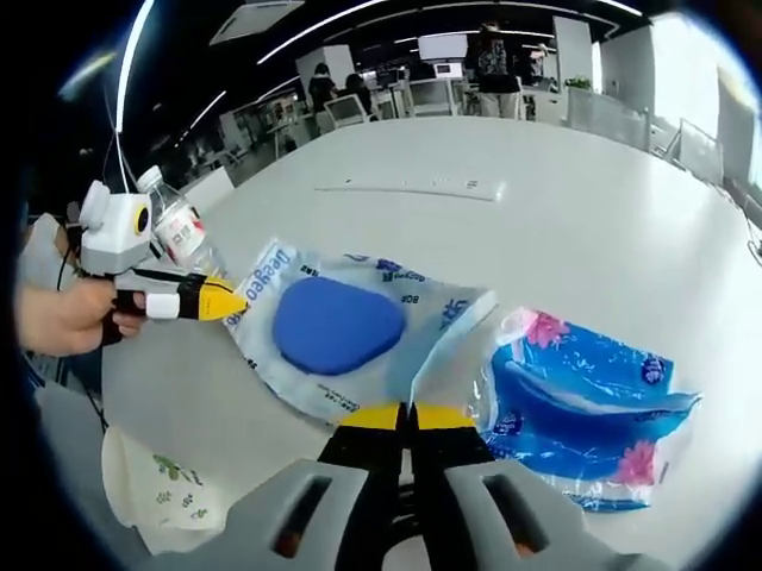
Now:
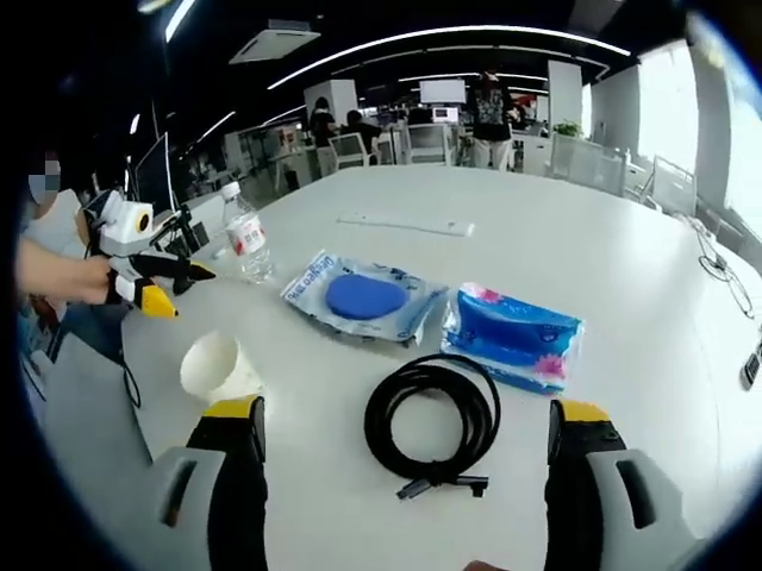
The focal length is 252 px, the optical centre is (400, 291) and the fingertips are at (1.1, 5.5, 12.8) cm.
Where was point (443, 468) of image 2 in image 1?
out of view
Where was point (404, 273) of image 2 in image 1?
[397, 267]
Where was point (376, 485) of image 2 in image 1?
out of view
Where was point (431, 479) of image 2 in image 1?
out of view
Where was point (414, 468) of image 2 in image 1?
out of view
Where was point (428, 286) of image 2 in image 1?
[437, 293]
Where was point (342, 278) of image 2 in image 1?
[300, 286]
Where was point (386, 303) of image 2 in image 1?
[368, 338]
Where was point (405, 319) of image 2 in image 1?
[401, 373]
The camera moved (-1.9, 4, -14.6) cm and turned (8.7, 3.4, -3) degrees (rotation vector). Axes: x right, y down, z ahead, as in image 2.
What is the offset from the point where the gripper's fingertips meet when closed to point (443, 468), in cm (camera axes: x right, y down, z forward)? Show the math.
Match in image 1: out of view, so can't triangulate
Estimated depth: about 14.7 cm
Right of the camera: about 3.1 cm
Down from the camera: about 12.8 cm
Offset = (right, down, depth) - fingertips = (3.1, 12.8, 14.7) - (1.1, 5.5, 12.8) = (2.0, 7.3, 1.9) cm
Between the fingers? no
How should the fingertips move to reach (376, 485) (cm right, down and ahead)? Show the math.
Match in image 1: out of view, so can't triangulate
Estimated depth: about 14.8 cm
Right of the camera: about -1.8 cm
Down from the camera: about 14.7 cm
Offset = (right, down, depth) - fingertips = (-1.8, 14.7, 14.8) - (1.1, 5.5, 12.8) = (-2.9, 9.2, 2.0) cm
Between the fingers? no
